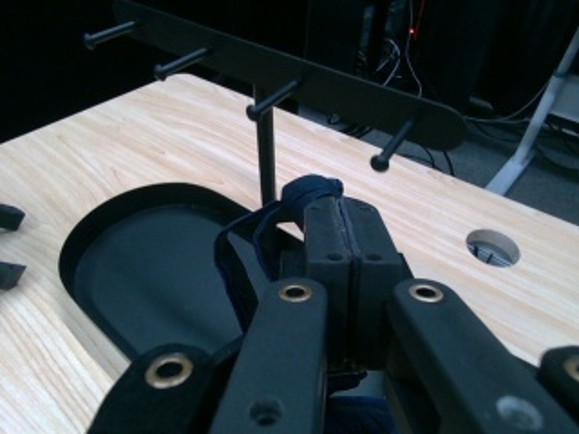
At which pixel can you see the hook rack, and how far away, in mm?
(303, 75), 211 mm

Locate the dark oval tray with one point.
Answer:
(116, 263)

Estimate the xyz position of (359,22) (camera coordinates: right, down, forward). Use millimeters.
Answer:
(255, -709, 1417)

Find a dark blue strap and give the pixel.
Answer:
(312,192)

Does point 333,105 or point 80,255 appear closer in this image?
point 333,105

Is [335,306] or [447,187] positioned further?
[447,187]

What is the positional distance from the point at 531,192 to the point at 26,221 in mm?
1585

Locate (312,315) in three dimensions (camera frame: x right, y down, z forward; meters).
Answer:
(0.004, 0.017, 0.067)

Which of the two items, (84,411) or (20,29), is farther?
(20,29)

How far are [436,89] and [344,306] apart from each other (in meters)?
1.856

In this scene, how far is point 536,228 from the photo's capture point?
38.8 cm

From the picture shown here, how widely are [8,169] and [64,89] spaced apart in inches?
28.21

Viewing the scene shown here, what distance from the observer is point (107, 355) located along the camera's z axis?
29.5 cm

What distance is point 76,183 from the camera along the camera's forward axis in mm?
449

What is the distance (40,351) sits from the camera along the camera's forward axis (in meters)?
0.298

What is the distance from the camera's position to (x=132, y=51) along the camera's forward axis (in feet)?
3.935

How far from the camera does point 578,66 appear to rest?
1505 millimetres

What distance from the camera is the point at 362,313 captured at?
0.267 feet

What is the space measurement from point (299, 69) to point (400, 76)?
182.5 cm

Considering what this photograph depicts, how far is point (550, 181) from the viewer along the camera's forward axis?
1.501 metres
